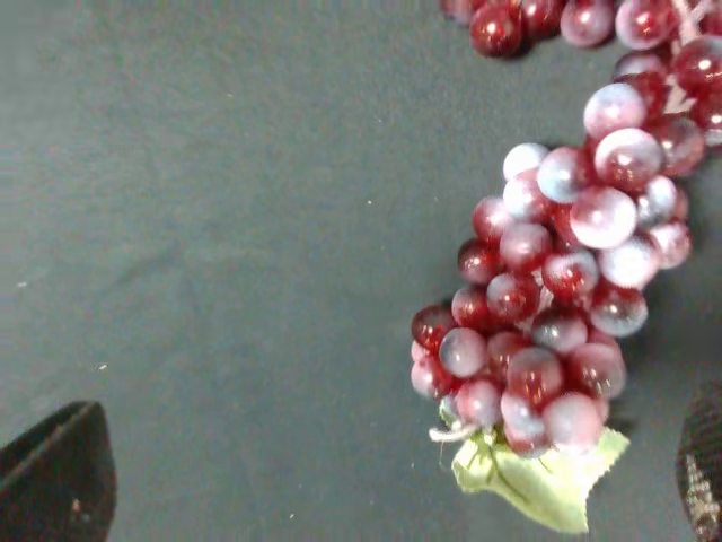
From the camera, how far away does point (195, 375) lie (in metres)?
0.315

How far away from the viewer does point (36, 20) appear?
279 mm

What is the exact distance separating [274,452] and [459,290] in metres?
0.123

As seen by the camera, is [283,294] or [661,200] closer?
[661,200]

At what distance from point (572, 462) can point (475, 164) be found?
13.0 cm

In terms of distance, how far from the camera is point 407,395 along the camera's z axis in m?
0.309

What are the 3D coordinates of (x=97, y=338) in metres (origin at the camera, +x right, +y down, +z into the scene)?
(-0.123, 0.029, 0.315)

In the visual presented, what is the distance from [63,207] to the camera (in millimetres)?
300

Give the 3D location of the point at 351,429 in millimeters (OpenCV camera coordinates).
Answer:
(-7, 71, 315)

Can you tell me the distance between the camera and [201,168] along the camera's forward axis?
29.0cm

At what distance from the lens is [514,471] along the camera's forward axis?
11.03 inches

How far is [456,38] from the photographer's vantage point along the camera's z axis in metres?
0.268

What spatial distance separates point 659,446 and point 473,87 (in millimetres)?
176

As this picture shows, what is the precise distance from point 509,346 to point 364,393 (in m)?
0.092

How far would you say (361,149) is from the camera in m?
0.283

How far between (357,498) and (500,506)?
67 millimetres

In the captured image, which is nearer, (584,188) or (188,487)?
(584,188)

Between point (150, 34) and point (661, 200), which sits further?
point (150, 34)

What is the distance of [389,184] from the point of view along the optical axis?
286 mm

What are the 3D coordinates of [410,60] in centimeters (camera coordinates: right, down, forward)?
(1.7, -8.5, 27.2)

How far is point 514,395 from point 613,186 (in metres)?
0.076

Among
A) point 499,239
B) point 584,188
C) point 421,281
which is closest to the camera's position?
point 584,188

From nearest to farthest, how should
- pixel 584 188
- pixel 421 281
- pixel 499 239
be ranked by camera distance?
pixel 584 188 < pixel 499 239 < pixel 421 281
